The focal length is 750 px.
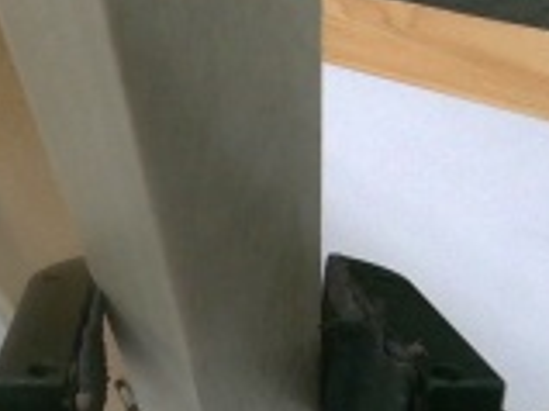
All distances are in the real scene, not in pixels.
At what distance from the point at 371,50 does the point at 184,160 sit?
0.343m

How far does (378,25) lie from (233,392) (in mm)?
349

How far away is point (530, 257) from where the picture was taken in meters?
0.272

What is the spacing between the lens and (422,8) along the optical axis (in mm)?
421

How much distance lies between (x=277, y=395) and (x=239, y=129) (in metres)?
0.040

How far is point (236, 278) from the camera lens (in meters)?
0.077

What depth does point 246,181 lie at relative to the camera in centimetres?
7.1

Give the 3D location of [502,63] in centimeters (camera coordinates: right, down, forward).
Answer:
(10.3, -6.4, 38.2)

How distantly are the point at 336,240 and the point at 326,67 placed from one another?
0.107 m

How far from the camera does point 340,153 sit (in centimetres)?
31.6

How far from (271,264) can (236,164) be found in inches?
0.58

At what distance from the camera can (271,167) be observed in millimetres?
73

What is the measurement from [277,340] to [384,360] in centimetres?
1.2

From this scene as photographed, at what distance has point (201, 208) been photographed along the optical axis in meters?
0.069

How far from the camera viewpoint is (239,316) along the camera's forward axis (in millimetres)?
81

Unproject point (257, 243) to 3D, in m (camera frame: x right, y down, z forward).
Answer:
(-0.002, 0.004, 0.077)

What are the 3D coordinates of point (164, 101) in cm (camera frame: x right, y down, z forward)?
(-0.9, -0.8, 6.1)

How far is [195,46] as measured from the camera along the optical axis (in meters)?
0.060
